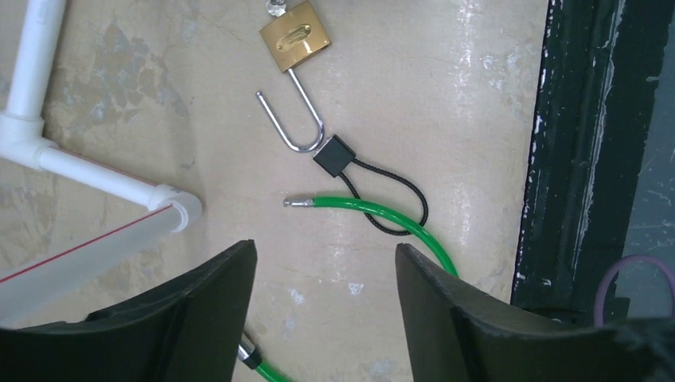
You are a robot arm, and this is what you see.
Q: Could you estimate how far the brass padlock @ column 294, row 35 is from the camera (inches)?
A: 12.9 inches.
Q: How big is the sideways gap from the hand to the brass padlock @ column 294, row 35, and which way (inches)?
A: Left 1.5 inches.
